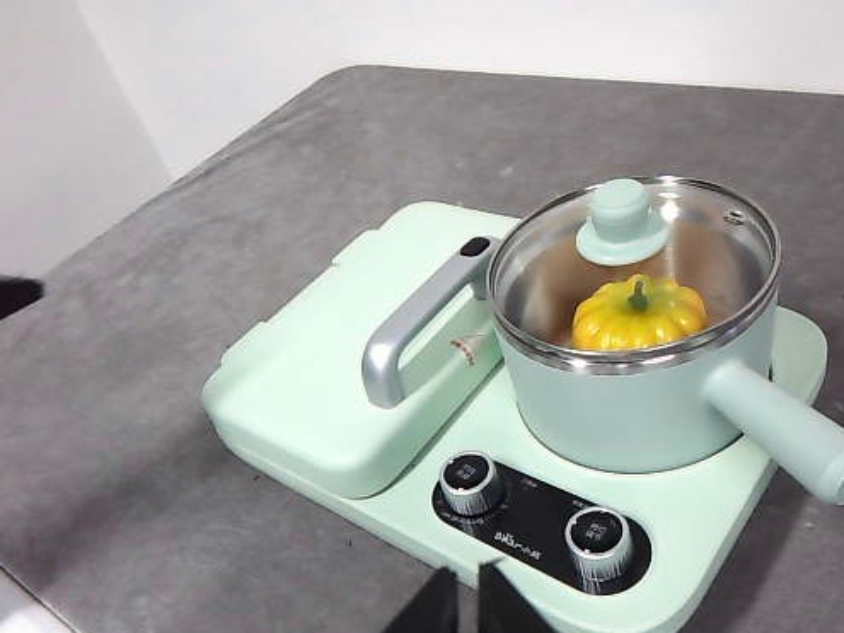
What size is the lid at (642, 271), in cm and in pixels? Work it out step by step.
Real size ≈ 15.3 cm
Endpoints: (491, 295), (777, 250)
Size in the image = √((777 − 491)² + (295 − 250)²) = 290 px
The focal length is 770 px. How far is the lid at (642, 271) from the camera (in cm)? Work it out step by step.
Depth = focal length × real size ÷ size in the image = 770 × 15.3 ÷ 290 = 40.6 cm
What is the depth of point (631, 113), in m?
0.814
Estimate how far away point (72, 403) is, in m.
0.691
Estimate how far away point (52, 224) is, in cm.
143.7
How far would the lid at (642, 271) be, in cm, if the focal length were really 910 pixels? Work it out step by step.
Depth = focal length × real size ÷ size in the image = 910 × 15.3 ÷ 290 = 48.0 cm
